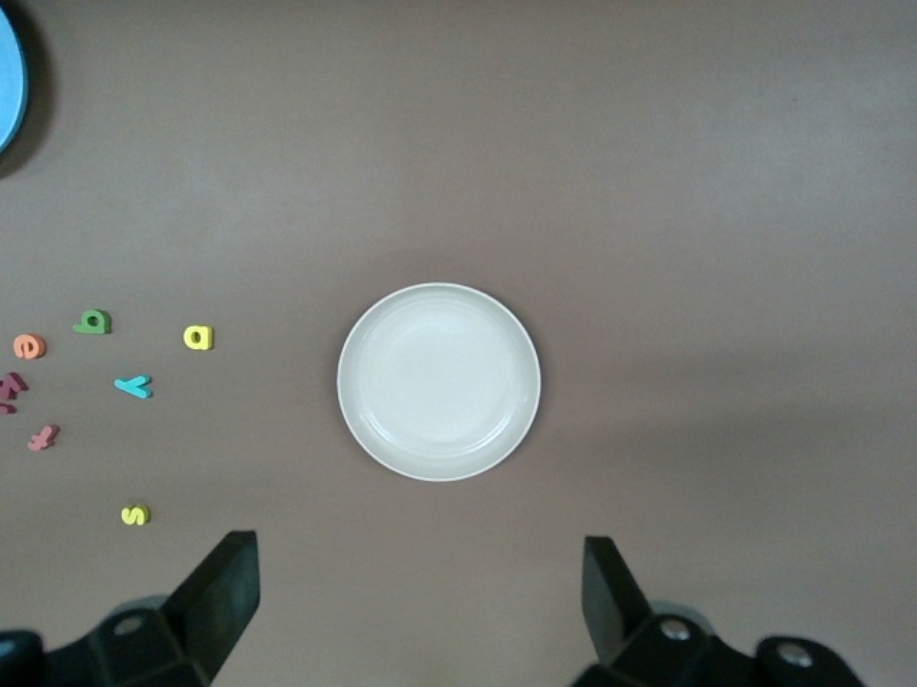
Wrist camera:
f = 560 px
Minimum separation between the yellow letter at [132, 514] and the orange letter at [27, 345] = 18.0 centimetres
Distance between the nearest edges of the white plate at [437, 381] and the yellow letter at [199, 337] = 13.4 centimetres
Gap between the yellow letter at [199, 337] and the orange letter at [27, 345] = 14.7 centimetres
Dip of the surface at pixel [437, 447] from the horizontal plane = 16 degrees
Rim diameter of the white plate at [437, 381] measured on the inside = 18.8 centimetres
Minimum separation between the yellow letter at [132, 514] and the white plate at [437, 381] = 24.8 centimetres
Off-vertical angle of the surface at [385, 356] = 80 degrees
